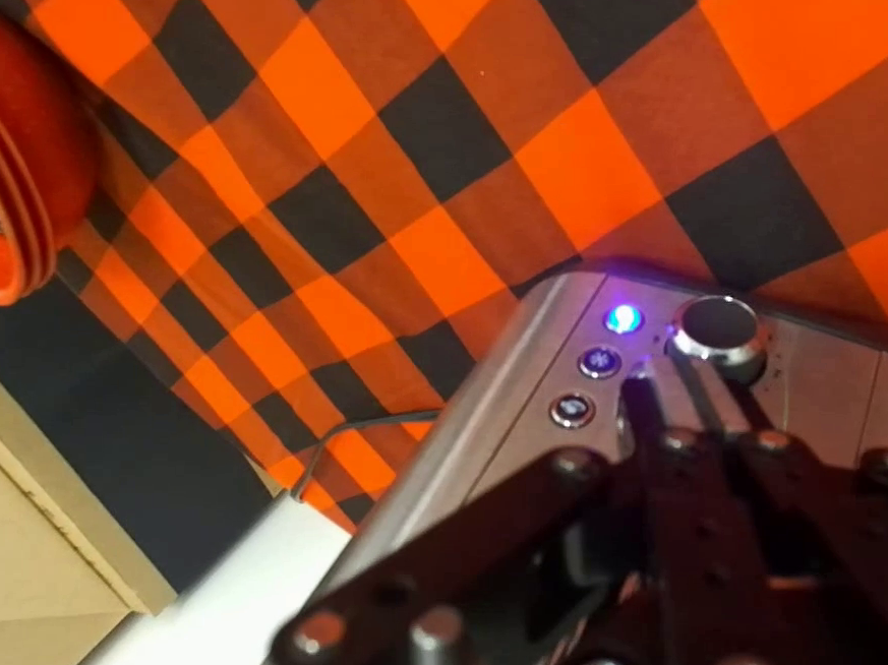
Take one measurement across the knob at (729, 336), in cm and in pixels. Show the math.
Actual span ≈ 2.6 cm
Edges: (675, 313), (765, 352)
Apparent span = √((765 - 675)² + (352 - 313)²) = 98 px
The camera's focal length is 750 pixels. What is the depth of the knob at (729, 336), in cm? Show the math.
Distance from the camera = focal length × actual span / apparent span = 750 × 2.6 / 98 = 19.9 cm
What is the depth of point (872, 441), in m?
0.192
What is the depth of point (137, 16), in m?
0.304
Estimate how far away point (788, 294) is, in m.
0.240
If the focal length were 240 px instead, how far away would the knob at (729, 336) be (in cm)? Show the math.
Distance from the camera = focal length × actual span / apparent span = 240 × 2.6 / 98 = 6.4 cm
